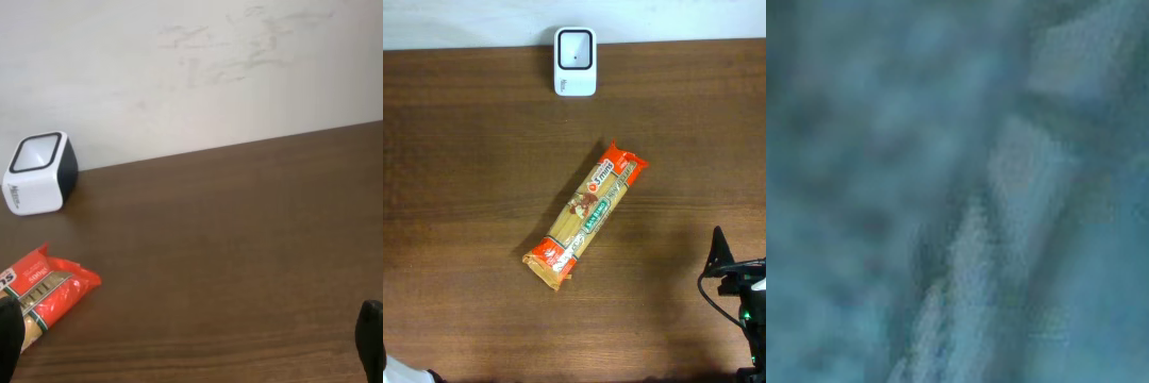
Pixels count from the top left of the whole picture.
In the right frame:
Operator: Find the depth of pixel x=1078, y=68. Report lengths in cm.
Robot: Approximately 38.0 cm
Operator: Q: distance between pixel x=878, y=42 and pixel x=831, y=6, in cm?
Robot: Approximately 2.5 cm
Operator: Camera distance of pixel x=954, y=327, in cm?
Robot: Approximately 39.1 cm
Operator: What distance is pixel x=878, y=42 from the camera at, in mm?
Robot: Approximately 348 mm
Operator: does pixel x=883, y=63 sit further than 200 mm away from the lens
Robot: Yep
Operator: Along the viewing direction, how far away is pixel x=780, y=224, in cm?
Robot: Approximately 35.9 cm
